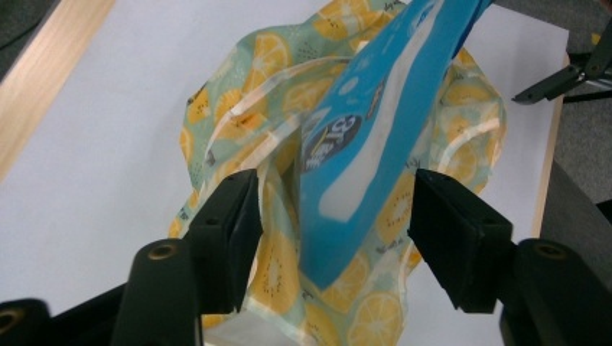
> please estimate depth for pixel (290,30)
about 0.205 m
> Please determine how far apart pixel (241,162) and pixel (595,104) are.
about 1.518 m
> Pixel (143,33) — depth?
about 0.328 m
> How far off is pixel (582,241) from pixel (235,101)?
about 0.470 m
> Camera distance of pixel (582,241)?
about 0.404 m
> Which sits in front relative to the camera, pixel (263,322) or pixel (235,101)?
pixel (235,101)
